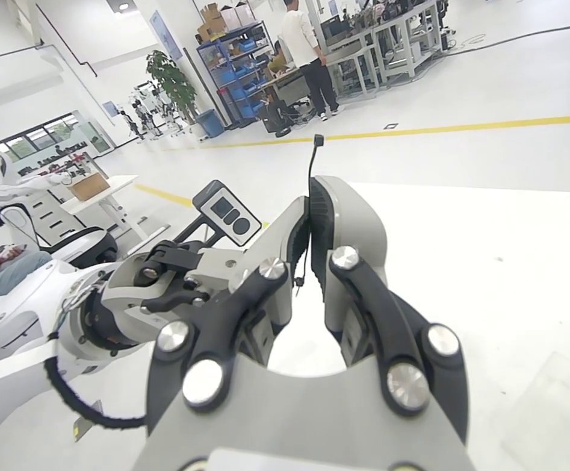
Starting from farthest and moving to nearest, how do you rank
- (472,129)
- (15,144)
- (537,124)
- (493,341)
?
(15,144), (472,129), (537,124), (493,341)

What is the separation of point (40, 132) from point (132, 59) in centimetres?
234.4

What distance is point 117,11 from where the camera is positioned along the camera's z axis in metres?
5.387

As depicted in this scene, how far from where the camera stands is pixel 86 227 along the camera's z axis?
3188 millimetres

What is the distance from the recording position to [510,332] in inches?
12.85

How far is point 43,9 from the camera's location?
197.47 inches

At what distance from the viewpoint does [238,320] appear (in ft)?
0.252

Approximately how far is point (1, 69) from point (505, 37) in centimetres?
859.0

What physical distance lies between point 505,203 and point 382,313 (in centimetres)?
54.7

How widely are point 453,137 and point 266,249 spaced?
2402 millimetres

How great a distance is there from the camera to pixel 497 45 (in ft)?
9.615

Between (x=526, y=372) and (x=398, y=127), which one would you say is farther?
(x=398, y=127)

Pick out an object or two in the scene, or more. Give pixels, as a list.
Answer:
- zip tie (318,141)

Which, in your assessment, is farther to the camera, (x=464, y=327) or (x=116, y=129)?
(x=116, y=129)

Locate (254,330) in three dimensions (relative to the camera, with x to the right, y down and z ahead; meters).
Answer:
(-0.008, 0.026, 0.082)

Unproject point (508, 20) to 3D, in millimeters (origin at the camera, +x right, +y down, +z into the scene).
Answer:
(3278, -3128, 3204)

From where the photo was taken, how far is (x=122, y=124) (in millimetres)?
6162

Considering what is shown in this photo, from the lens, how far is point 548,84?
1.876 m
